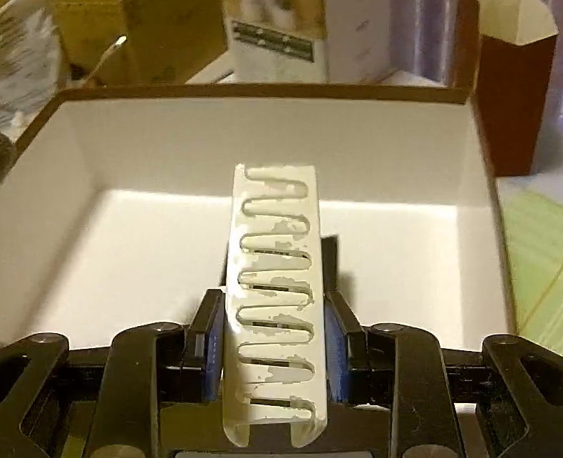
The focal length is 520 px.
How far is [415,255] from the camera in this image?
1.352 feet

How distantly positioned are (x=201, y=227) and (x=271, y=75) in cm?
20.2

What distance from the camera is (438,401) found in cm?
7.3

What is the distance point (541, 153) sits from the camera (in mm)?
482

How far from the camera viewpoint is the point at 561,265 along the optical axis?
386mm

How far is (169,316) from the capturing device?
0.393 meters

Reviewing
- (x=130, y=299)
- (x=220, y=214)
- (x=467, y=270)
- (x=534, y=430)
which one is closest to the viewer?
(x=534, y=430)

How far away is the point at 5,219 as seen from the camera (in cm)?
36.6

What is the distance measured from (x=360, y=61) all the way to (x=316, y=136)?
0.588 ft

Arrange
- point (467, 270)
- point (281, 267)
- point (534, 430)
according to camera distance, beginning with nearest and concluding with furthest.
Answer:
point (534, 430) < point (281, 267) < point (467, 270)

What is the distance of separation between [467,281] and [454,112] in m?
0.124

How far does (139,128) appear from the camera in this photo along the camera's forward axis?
1.434 ft

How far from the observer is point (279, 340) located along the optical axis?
0.121 metres

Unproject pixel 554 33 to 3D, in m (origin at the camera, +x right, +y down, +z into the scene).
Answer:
(0.216, -0.148, 0.359)

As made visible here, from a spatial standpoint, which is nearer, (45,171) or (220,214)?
(45,171)

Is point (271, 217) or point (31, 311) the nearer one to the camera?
point (271, 217)

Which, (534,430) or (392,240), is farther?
(392,240)

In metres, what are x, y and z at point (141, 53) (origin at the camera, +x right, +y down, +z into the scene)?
(-0.320, -0.394, 1.139)

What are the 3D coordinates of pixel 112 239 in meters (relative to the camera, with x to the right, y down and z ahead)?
(-0.149, 0.011, 0.459)

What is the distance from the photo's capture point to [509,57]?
37.2 centimetres

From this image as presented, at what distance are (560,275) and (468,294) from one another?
9.0 centimetres

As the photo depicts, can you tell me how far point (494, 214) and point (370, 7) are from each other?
324mm

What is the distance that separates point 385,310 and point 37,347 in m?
0.318
